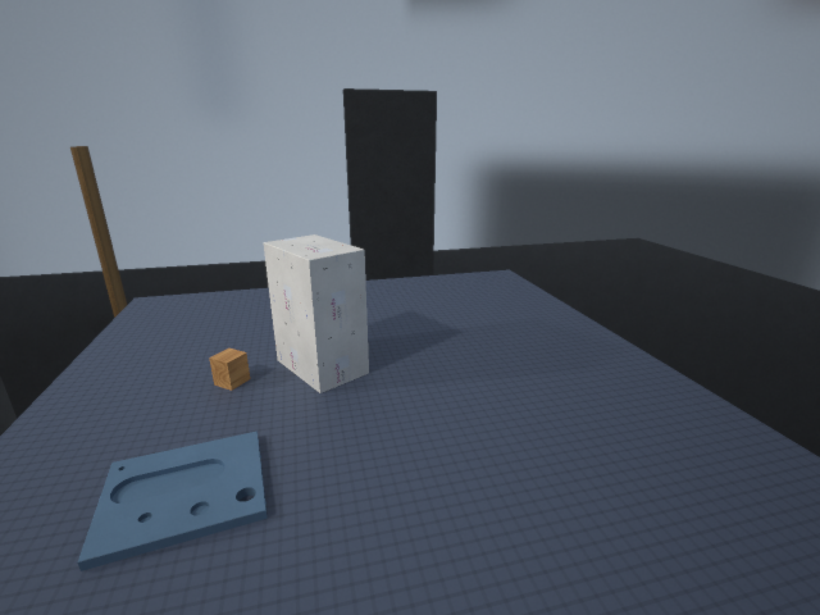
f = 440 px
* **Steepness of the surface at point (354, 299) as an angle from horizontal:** 90 deg
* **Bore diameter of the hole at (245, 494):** 0.018 m
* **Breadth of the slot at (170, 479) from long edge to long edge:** 0.036 m
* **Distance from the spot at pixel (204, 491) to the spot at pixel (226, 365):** 0.199 m
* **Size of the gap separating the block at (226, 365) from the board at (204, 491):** 0.117 m
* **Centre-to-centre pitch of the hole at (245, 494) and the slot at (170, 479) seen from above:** 0.081 m
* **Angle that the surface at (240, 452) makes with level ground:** 0 deg
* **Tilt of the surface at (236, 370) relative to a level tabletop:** 90 deg
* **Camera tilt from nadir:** 69 deg
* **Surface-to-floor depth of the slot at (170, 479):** 0.006 m
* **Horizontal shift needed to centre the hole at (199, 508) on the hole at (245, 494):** 0.039 m
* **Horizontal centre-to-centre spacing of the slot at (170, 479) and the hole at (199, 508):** 0.056 m
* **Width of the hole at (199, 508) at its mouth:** 0.016 m
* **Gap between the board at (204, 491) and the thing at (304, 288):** 0.105 m
